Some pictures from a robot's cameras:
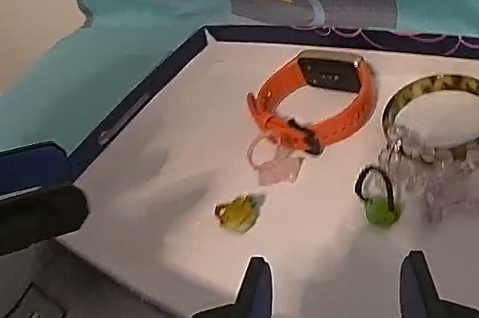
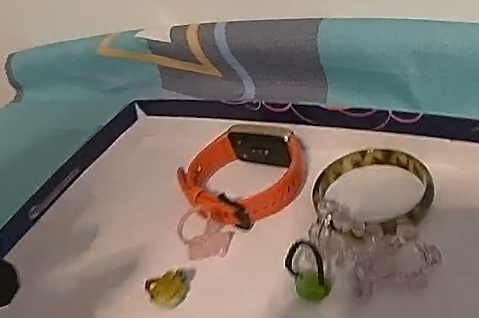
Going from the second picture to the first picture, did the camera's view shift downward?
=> yes
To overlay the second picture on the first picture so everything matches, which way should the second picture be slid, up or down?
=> up
